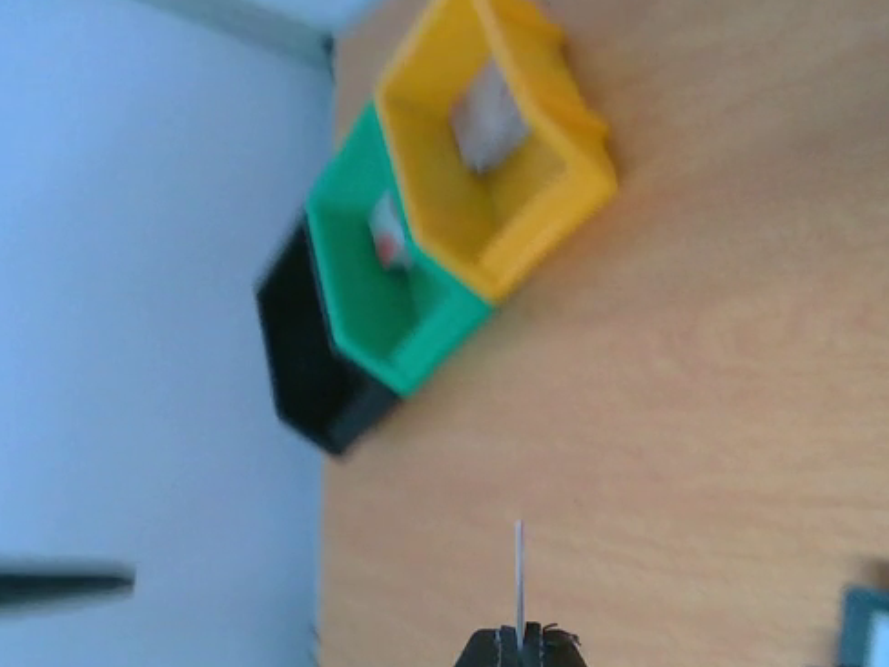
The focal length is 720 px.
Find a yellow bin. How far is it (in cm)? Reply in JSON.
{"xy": [458, 30], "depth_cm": 47.5}
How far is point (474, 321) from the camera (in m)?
0.496
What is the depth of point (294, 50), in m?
0.784
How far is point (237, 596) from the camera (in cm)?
74.7
